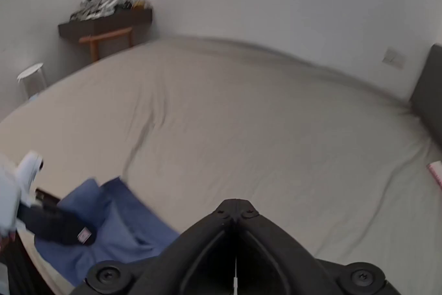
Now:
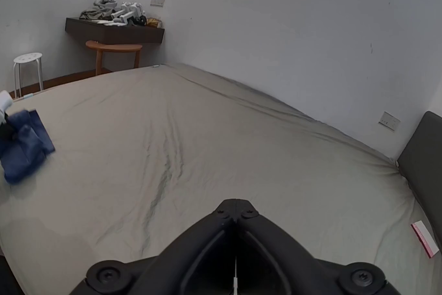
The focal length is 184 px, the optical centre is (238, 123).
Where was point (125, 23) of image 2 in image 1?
[111, 11]
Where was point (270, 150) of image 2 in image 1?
[260, 93]
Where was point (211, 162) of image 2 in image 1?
[195, 109]
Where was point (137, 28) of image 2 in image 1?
[124, 13]
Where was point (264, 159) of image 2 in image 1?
[251, 101]
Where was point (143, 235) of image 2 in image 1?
[123, 177]
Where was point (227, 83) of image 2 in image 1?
[220, 43]
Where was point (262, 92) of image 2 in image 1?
[256, 45]
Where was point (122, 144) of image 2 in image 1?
[113, 109]
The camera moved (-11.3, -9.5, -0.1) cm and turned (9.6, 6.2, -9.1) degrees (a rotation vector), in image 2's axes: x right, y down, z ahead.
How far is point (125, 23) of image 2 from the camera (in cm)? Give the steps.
Match in image 1: (111, 11)
Lens distortion: too large to triangulate
Estimated depth ≈ 109.7 cm
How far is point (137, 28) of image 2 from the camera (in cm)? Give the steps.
Match in image 1: (124, 13)
Lens distortion: too large to triangulate
Estimated depth ≈ 116.3 cm
